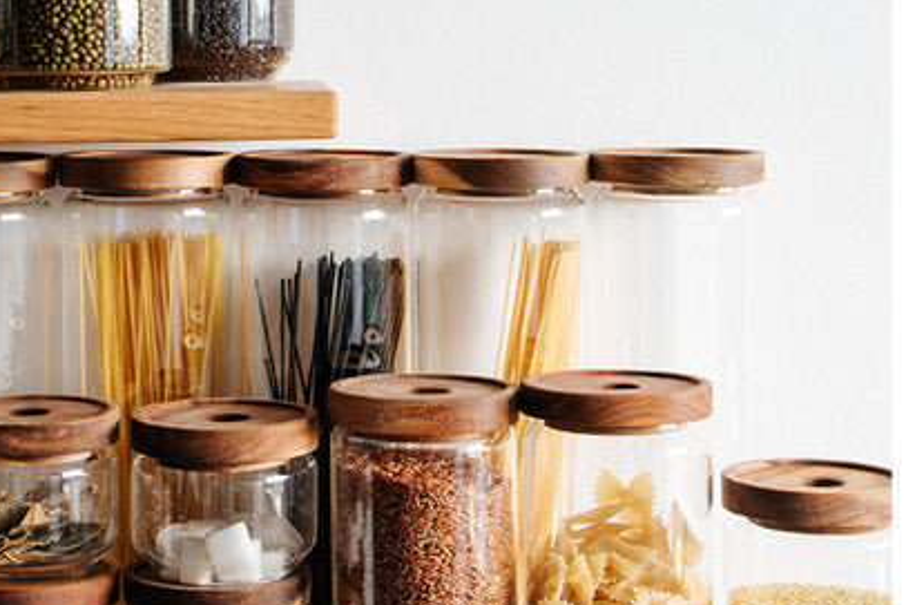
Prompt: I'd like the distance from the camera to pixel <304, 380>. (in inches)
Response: About 54.8 in from the camera.

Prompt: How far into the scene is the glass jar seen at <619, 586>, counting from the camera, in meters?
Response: Around 1.294 m.

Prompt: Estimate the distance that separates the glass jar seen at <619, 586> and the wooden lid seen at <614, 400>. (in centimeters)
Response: About 9.8 cm, straight-line.

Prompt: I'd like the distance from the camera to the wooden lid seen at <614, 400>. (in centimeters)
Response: Its depth is about 128.7 cm.

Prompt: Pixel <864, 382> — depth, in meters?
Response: The depth is 1.464 m.

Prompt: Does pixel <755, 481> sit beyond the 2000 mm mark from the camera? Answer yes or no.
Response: no

